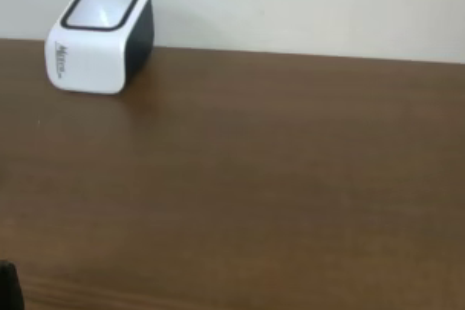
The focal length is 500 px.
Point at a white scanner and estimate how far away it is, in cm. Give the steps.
Location: (101, 38)
Edges: (46, 38), (153, 38)
Size in the image = 153 − 46 = 107 px
Real size ≈ 12.0 cm
Depth = focal length × real size / size in the image = 500 × 12.0 / 107 = 56.1 cm
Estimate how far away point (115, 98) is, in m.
0.53
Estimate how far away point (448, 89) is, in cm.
55.0
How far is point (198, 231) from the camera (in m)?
0.35
